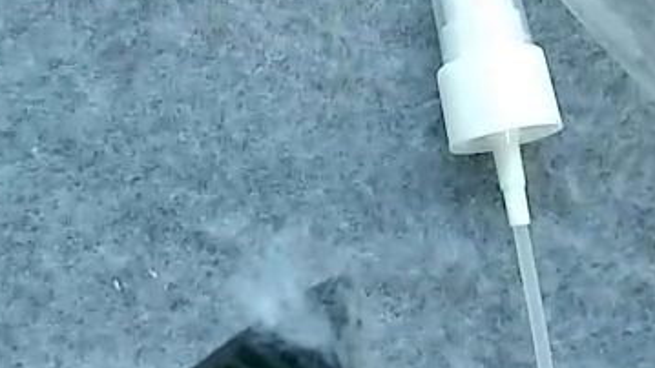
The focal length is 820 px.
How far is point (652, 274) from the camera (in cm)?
17.0
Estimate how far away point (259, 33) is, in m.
0.19
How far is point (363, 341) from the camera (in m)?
0.18
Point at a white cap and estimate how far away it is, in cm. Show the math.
Pixel: (497, 93)
Edges: (440, 89), (548, 69)
Size in the image = √((548 − 440)² + (89 − 69)²) = 110 px
True size ≈ 2.2 cm
Distance = focal length × true size ÷ size in the image = 820 × 2.2 ÷ 110 = 16.4 cm
